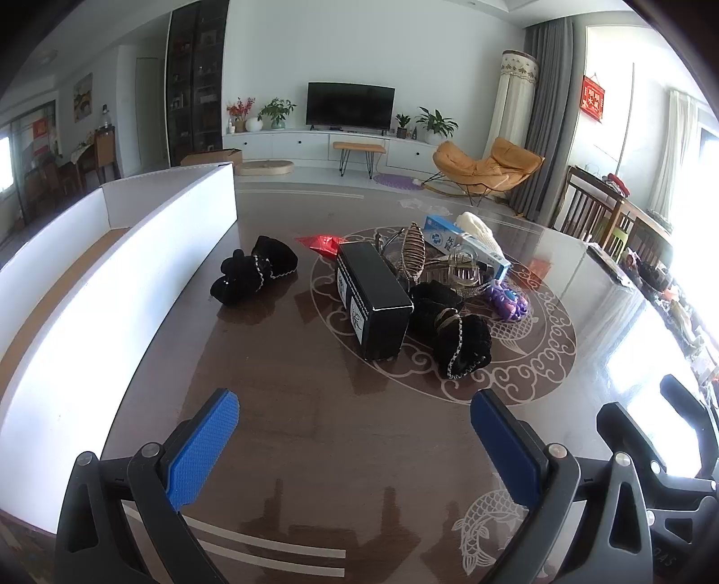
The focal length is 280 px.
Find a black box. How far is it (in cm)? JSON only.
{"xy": [378, 307], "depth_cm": 19.7}
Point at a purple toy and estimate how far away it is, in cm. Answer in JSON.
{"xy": [508, 303], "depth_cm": 28.5}
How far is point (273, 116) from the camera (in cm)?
233.8
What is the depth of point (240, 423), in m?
0.180
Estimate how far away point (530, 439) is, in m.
0.067
